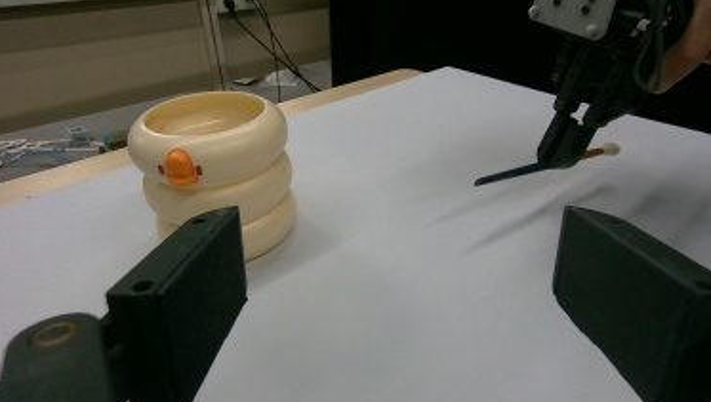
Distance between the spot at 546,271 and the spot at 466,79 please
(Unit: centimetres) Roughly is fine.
~43 centimetres.
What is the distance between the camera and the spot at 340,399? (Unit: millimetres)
~212 millimetres.
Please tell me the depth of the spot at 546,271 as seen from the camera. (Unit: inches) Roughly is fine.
~11 inches.
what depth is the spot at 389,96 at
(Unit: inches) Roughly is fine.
~23 inches.
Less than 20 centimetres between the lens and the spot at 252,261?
No.
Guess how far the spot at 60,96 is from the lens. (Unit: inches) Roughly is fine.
~55 inches.
